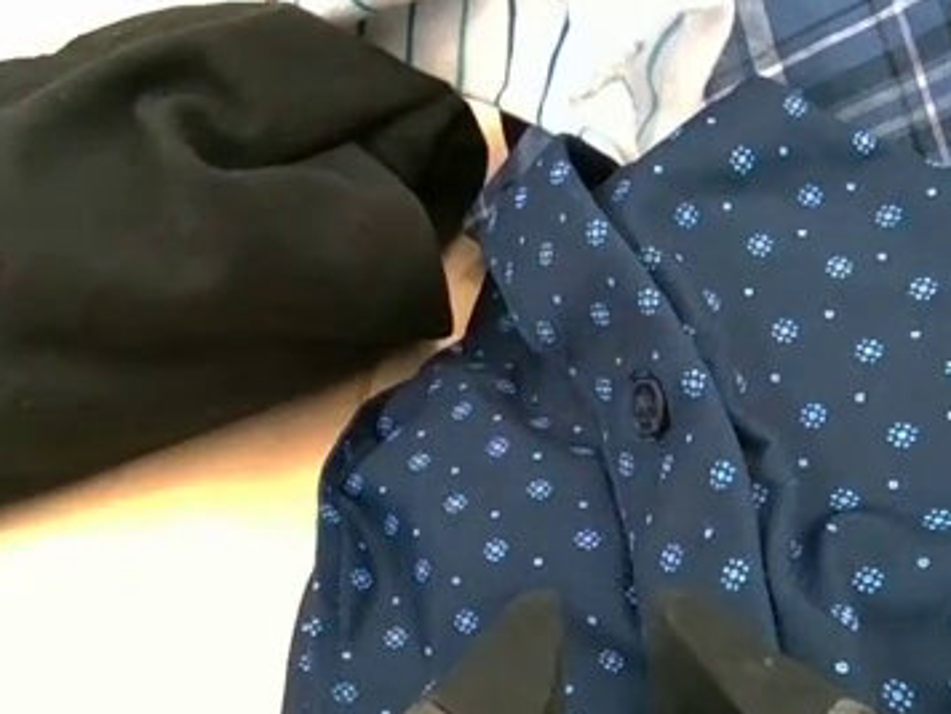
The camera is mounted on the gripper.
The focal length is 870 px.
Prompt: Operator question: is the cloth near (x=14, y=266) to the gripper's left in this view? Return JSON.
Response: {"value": true}

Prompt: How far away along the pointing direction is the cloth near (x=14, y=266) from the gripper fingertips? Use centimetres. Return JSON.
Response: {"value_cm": 9.4}

